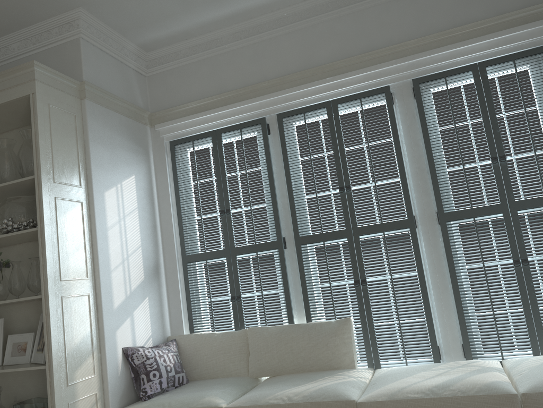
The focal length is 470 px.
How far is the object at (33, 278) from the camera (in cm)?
306.0
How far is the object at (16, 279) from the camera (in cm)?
311.2
